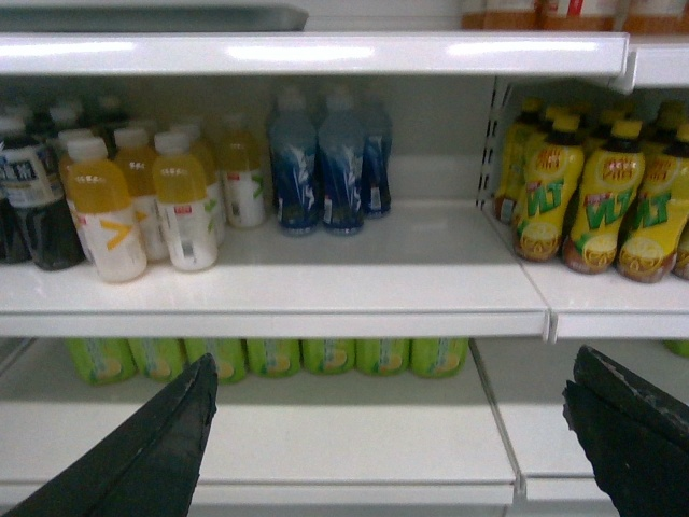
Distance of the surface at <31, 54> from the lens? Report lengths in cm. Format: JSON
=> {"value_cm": 37.1}
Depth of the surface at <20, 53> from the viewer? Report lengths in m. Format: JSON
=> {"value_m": 0.371}
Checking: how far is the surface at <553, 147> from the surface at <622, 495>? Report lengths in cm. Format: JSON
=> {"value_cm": 55.1}
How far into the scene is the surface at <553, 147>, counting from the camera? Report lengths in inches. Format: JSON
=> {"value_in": 21.8}
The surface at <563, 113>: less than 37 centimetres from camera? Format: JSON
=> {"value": false}
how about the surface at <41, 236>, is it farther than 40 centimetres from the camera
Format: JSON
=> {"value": true}
